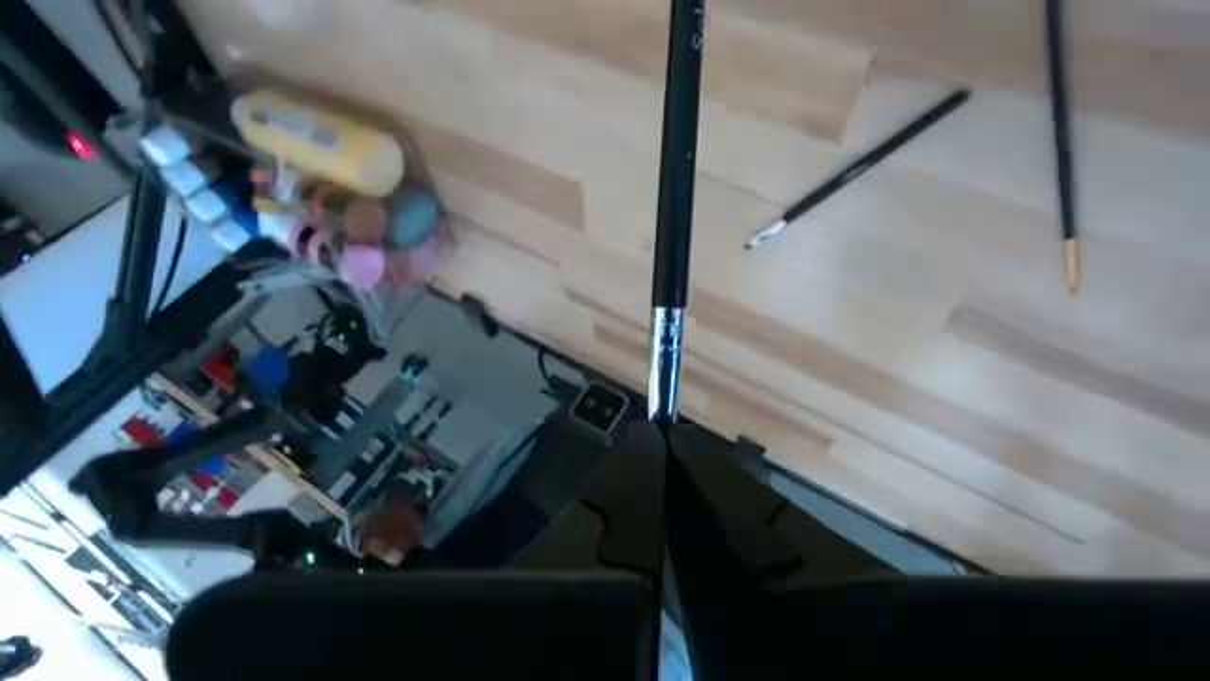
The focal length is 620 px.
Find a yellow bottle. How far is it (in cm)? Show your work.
Pixel: (329, 144)
Opposite edges: (305, 173), (328, 112)
Span in pixels = √((328 − 305)² + (173 − 112)²) = 65 px
True span ≈ 4.9 cm
Distance = focal length × true span / span in pixels = 620 × 4.9 / 65 = 46.7 cm
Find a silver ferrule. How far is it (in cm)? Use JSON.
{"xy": [666, 314], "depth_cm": 10.8}
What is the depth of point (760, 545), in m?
0.064
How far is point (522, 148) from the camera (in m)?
0.403
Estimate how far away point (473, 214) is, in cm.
49.9
